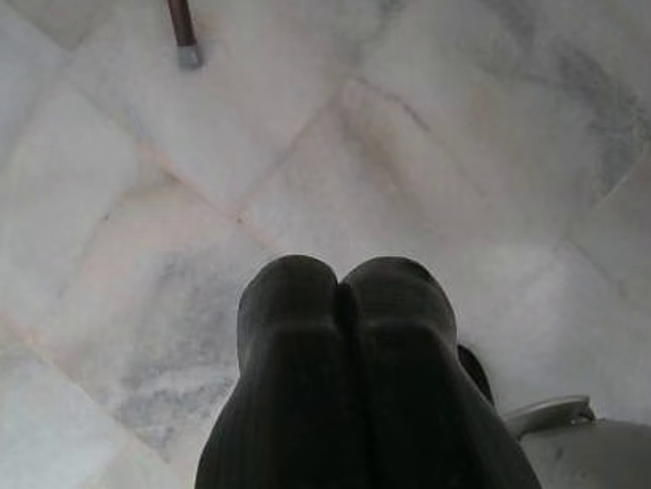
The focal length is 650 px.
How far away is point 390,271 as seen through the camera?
3.62 inches

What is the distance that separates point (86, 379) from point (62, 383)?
0.087 feet

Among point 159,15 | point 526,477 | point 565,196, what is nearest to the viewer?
point 526,477

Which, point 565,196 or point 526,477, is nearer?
point 526,477

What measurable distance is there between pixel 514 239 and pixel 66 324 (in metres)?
0.455

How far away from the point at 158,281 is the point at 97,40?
267 mm

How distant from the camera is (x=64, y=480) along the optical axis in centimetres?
64.2

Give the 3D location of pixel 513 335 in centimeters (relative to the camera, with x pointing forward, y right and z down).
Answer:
(61.6, 17.4, 8.5)

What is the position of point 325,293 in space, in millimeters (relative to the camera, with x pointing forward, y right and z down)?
(84, 0, 6)

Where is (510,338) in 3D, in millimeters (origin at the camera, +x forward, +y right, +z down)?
(616, 171, 88)

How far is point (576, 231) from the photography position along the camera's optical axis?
0.620 meters

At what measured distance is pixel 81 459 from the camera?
642mm

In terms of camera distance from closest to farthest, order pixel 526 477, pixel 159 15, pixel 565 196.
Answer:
pixel 526 477 < pixel 565 196 < pixel 159 15

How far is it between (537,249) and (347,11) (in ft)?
0.980

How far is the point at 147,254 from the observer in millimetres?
654

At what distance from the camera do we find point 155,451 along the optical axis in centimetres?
63.5

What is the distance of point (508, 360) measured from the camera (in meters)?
0.614

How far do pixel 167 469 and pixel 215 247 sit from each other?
0.225m

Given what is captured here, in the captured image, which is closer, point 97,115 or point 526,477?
point 526,477

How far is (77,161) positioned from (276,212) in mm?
221

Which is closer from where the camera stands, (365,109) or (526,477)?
(526,477)

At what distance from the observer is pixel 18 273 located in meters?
0.668

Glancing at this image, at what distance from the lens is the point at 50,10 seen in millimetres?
699
